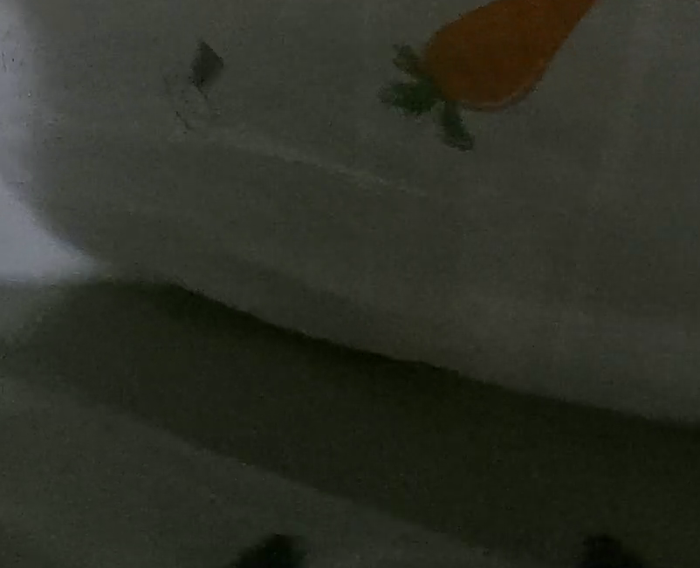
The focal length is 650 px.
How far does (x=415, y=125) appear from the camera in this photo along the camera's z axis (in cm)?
21.2

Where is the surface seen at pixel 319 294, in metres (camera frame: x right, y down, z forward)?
(-0.014, 0.005, 0.298)

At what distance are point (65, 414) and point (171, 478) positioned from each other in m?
0.098

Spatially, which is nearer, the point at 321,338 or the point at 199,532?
the point at 199,532

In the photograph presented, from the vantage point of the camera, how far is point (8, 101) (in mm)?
419

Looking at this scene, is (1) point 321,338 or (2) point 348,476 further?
(1) point 321,338

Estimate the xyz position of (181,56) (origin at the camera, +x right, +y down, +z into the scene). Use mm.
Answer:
(-75, -100, 265)

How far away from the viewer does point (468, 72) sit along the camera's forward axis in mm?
190

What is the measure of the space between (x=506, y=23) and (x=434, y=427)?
15.4 centimetres

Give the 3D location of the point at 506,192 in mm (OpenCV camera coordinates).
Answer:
(50, -31, 206)

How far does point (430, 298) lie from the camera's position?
0.256 meters

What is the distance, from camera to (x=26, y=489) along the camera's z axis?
25.3 centimetres

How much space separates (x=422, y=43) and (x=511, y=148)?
4.3 cm

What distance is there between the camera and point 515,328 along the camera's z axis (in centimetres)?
23.9

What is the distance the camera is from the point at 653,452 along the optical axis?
21.0 cm

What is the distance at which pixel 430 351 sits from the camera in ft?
0.911

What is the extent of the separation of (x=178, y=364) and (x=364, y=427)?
0.129 meters

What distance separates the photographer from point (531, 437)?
23.3 cm

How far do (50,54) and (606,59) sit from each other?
0.317m

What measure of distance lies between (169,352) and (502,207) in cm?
21.6
